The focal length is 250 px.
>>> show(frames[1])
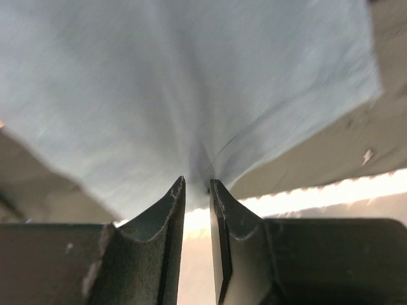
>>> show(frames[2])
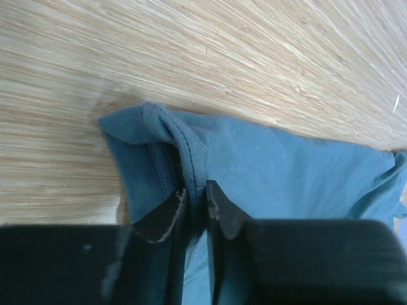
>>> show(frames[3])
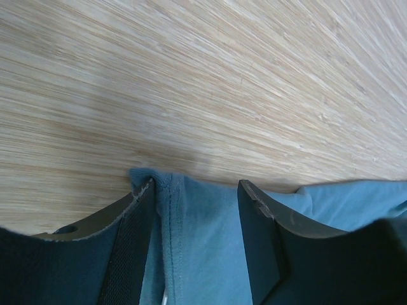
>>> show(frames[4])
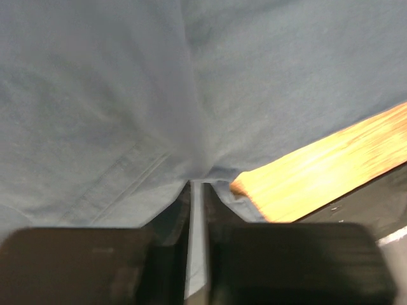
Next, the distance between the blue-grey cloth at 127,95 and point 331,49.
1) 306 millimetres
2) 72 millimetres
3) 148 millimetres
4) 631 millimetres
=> 3)
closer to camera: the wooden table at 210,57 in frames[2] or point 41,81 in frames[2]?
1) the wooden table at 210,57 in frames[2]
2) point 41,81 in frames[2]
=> 2)
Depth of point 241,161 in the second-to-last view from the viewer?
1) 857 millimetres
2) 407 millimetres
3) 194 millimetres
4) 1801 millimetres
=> 3)
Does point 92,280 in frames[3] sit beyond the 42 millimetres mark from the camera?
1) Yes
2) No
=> 1)
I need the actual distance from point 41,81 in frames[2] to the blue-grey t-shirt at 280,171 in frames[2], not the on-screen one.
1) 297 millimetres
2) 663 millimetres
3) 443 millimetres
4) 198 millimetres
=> 4)
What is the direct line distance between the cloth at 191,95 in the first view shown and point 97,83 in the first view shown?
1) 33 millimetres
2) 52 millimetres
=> 2)
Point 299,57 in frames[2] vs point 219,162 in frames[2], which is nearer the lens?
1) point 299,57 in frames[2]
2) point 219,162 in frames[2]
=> 2)
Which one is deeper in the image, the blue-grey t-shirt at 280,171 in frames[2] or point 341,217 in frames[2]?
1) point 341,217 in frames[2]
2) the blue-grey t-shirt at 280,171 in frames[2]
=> 1)
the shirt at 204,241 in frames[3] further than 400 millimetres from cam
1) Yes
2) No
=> 2)
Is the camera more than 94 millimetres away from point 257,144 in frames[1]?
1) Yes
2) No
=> 1)
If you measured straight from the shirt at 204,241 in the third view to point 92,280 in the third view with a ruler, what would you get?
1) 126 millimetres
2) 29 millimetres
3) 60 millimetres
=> 1)
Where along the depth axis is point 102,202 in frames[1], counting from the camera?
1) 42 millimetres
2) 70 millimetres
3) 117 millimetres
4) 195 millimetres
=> 4)
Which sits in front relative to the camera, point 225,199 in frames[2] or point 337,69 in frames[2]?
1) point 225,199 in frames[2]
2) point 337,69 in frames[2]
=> 1)
